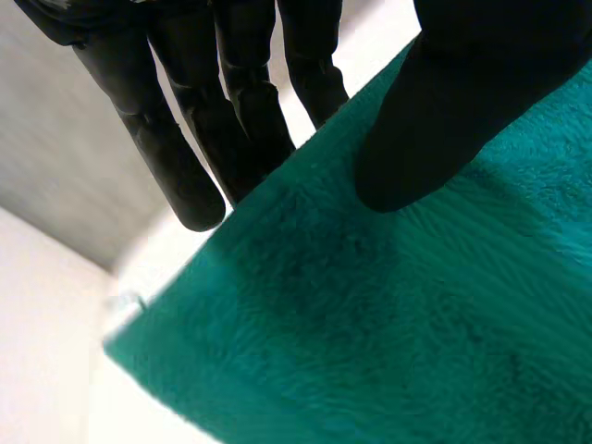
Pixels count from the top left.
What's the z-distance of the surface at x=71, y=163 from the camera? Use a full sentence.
Seen from the camera, the surface at x=71, y=163 lies at a depth of 56.2cm.
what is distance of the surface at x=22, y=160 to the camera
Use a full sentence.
The camera is separated from the surface at x=22, y=160 by 53.7cm.
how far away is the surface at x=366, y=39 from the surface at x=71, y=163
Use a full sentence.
Measured point to point, the surface at x=71, y=163 and the surface at x=366, y=39 are 50.4cm apart.
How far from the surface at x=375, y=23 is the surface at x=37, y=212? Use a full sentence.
A straight line from the surface at x=37, y=212 to the surface at x=375, y=23 would be 62.2cm long.
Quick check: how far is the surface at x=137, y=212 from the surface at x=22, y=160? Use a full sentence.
The surface at x=137, y=212 and the surface at x=22, y=160 are 17.7cm apart.
